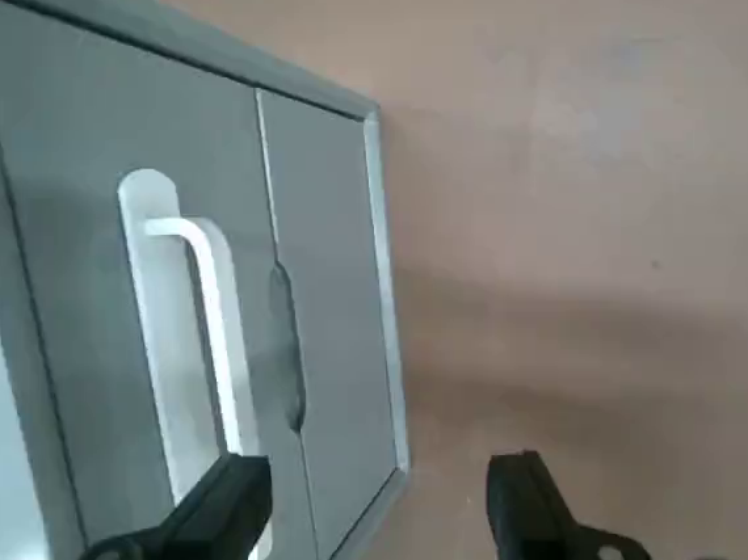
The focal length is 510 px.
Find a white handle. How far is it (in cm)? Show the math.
Pixel: (150, 205)
Edge pixels: (143, 338), (240, 320)
Span in the image = sqrt((240 - 143)^2 + (338 - 320)^2) = 99 px
Real span: about 4.0 cm
Depth = focal length * real span / span in the image = 510 * 4.0 / 99 = 20.6 cm
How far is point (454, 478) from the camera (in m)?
0.478
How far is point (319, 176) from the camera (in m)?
0.355
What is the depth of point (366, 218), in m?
0.429
